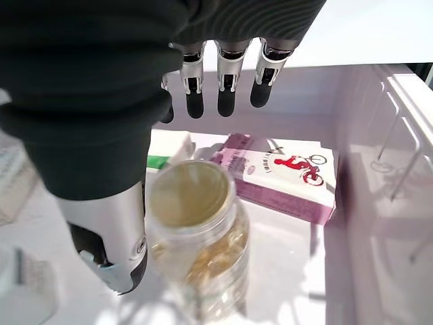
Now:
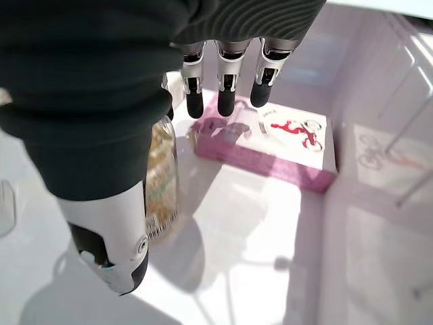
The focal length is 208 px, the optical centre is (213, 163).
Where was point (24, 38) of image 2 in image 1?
on the gripper
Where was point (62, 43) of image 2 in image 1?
on the gripper
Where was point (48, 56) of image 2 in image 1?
on the gripper
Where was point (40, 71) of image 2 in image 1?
on the gripper
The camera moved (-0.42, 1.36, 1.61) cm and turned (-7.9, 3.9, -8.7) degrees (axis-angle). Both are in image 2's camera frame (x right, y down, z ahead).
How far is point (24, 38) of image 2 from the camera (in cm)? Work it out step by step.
Same point in image 1: it moves with the camera, so can't triangulate
Depth by eye ≈ 3.5 cm
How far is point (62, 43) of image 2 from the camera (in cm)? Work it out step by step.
Same point in image 1: it moves with the camera, so can't triangulate
Depth by eye ≈ 3.6 cm
